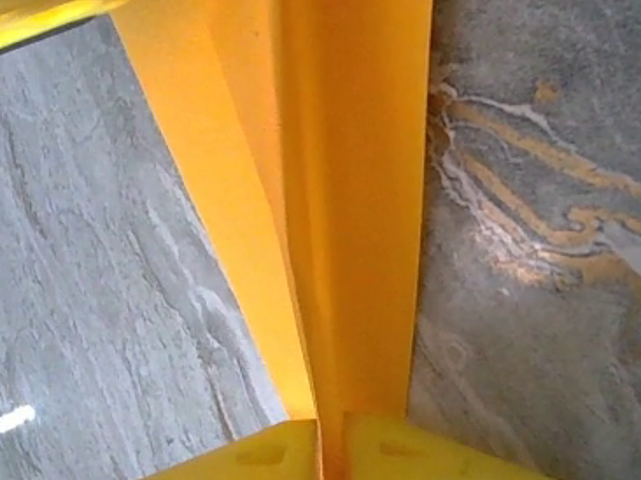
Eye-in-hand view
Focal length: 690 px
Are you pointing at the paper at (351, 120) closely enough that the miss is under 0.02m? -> no
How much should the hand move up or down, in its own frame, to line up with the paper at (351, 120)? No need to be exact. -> 4cm up
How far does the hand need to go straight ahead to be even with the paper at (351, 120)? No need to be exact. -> approximately 1cm
